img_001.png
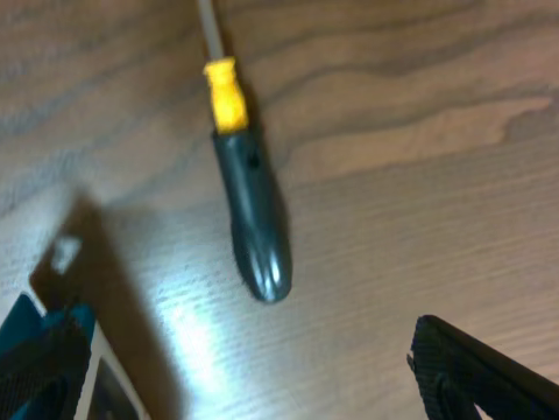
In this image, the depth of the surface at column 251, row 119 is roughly 6 in.
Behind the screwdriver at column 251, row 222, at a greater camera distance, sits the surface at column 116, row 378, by 1 in.
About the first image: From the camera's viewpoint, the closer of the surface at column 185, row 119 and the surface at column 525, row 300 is the surface at column 185, row 119.
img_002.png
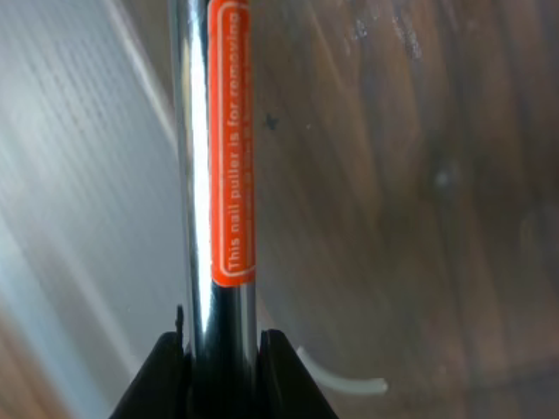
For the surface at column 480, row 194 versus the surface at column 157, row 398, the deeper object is the surface at column 480, row 194.
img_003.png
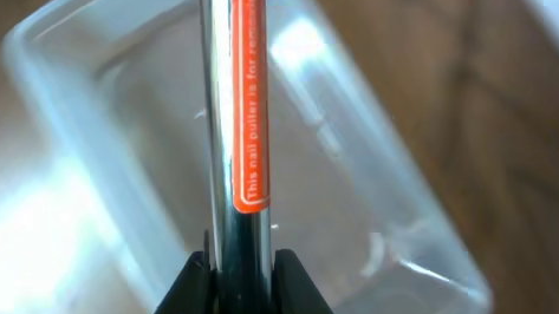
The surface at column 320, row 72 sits 14 in from the camera.
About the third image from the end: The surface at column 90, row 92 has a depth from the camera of 5 in.
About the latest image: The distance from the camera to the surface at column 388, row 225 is 14 in.
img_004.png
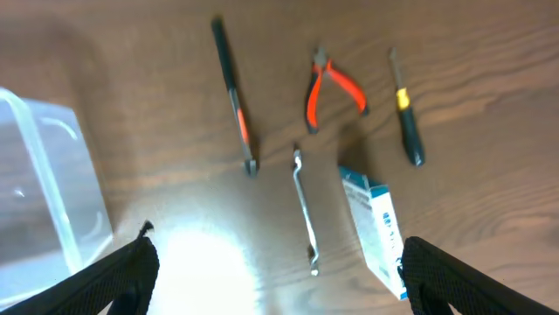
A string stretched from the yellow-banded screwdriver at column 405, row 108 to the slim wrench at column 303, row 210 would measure 7 in.
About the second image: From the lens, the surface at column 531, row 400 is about 8 in away.
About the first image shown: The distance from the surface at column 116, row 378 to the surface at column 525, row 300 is 9 in.
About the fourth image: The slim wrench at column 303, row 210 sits 14 in from the camera.
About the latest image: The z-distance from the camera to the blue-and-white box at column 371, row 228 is 12 in.
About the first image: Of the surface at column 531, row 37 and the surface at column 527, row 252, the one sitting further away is the surface at column 527, row 252.
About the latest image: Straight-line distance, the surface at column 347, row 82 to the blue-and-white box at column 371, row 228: 7 in.
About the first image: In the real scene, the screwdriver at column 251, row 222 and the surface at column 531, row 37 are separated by 5 in, point to point.
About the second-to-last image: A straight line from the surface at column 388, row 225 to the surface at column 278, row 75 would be 6 in long.
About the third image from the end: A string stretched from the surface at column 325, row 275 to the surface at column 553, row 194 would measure 3 in.
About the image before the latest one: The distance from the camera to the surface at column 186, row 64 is 13 in.
